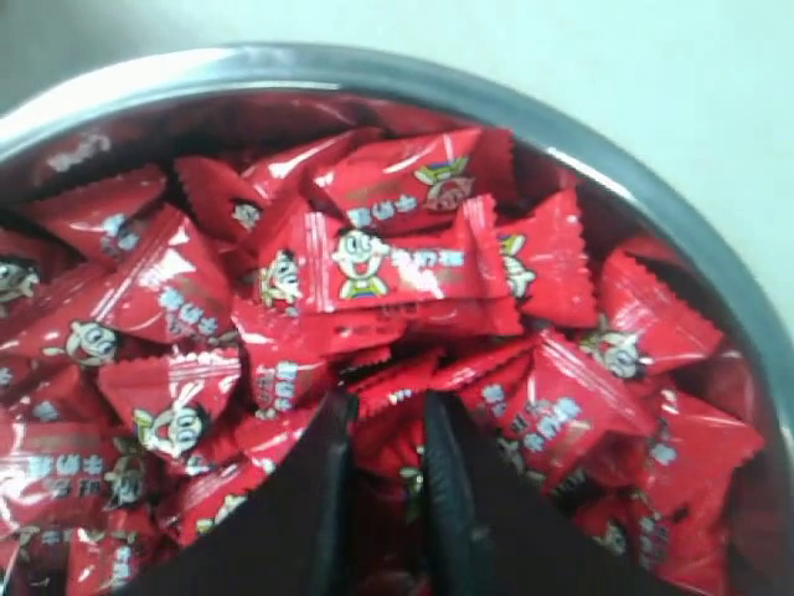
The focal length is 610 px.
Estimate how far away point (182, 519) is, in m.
0.143
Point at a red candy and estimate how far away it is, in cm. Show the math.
Pixel: (169, 400)
Edges: (167, 357), (179, 458)
Size in pixels = sqrt((179 - 167)^2 + (458 - 357)^2) = 102 px
Actual size ≈ 2.3 cm
Distance = focal length * actual size / size in pixels = 610 * 2.3 / 102 = 13.8 cm
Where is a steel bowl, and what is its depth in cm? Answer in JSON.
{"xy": [119, 117], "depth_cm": 11.6}
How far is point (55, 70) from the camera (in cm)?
14.8
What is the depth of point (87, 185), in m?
0.130
